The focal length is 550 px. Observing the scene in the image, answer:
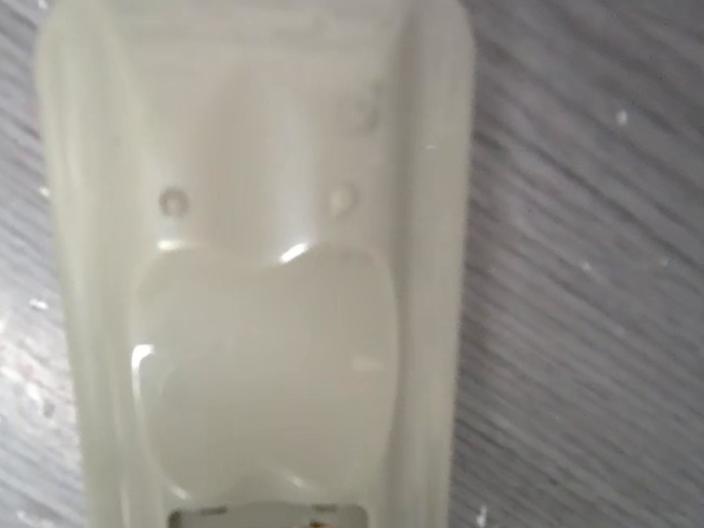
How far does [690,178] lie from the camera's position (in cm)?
8.6

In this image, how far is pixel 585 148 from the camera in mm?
84

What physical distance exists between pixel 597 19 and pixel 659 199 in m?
0.025

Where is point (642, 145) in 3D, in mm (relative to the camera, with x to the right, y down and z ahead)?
(39, -14, 85)

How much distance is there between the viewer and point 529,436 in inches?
3.48

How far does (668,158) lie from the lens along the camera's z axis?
8.6 centimetres

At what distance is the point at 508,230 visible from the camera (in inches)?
3.31

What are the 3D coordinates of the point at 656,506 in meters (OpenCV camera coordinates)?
(0.049, 0.038, 0.093)

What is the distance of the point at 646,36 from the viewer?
0.083m

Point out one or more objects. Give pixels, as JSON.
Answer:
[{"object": "remote control", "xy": [257, 231]}]

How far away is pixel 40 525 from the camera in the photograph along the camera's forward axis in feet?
0.263

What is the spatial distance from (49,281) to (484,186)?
6.5cm

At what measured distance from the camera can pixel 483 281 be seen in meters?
0.085
